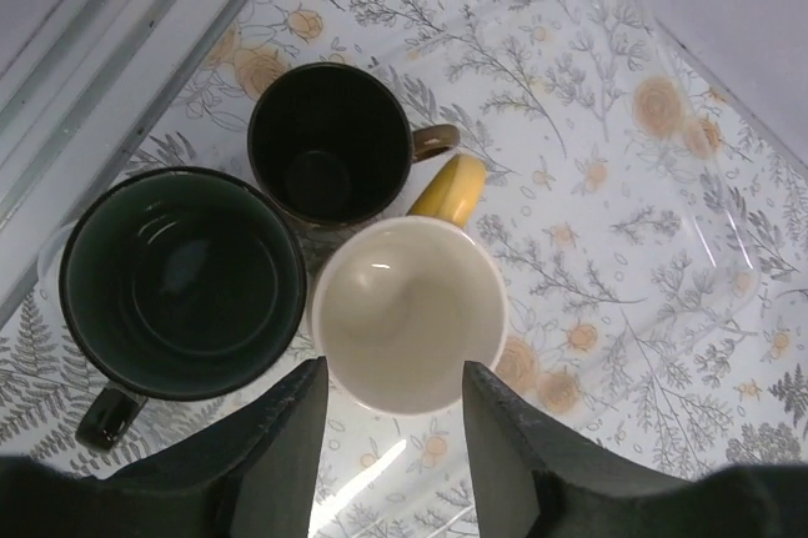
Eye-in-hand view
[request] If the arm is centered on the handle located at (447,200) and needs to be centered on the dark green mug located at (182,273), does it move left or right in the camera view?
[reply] Left.
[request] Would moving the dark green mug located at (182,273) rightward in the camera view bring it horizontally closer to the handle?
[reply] Yes.
